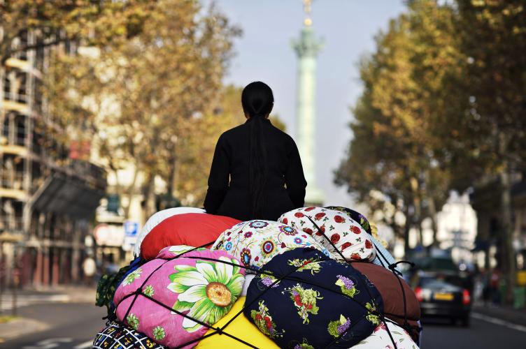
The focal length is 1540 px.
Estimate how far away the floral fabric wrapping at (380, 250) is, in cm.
726.6
